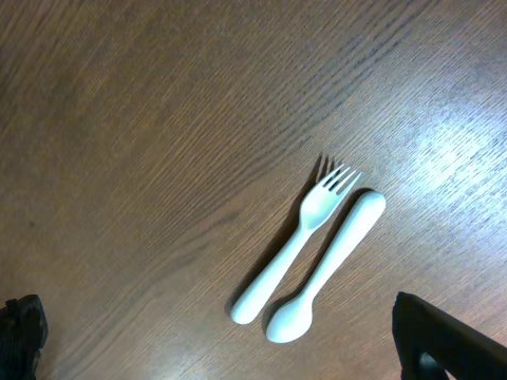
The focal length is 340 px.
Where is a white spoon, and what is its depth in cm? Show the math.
Pixel: (292, 318)
Endpoints: (276, 342), (383, 195)
Apparent span = √((383 - 276)² + (342 - 195)²) = 182 px
True span ≈ 15.5 cm
Distance from the camera = focal length × true span / apparent span = 340 × 15.5 / 182 = 29.0 cm
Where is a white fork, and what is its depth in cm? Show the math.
Pixel: (322, 200)
Endpoints: (234, 319), (347, 167)
Apparent span = √((347 - 234)² + (319 - 167)²) = 189 px
True span ≈ 15.5 cm
Distance from the camera = focal length × true span / apparent span = 340 × 15.5 / 189 = 27.9 cm
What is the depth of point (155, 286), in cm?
28.8
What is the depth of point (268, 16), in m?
0.216
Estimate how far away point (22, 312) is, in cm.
8.5
